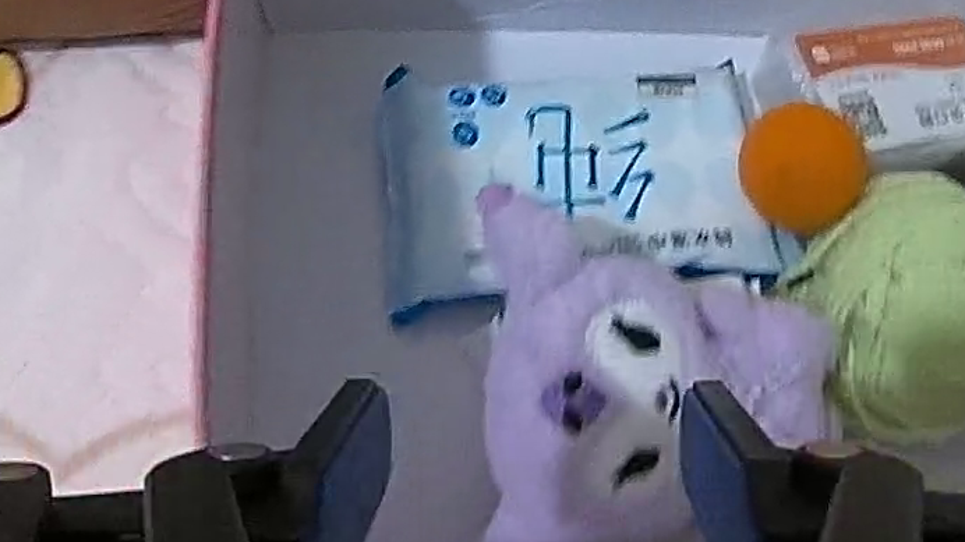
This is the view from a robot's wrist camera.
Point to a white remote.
I don't see a white remote.
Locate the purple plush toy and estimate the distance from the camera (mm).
<619, 382>, 248 mm
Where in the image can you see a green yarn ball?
<933, 312>
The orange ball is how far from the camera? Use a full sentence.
The orange ball lies at roughly 296 mm from the camera.
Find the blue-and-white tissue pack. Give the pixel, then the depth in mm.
<557, 166>, 319 mm
